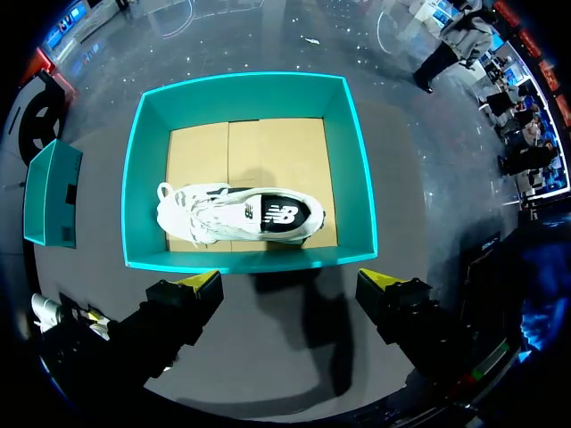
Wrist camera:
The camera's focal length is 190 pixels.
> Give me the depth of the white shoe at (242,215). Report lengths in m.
0.253 m
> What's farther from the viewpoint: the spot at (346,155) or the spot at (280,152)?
the spot at (280,152)
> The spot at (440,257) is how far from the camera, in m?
1.265 m
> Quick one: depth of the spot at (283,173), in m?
0.373 m
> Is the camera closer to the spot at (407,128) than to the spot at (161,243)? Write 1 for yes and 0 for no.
0
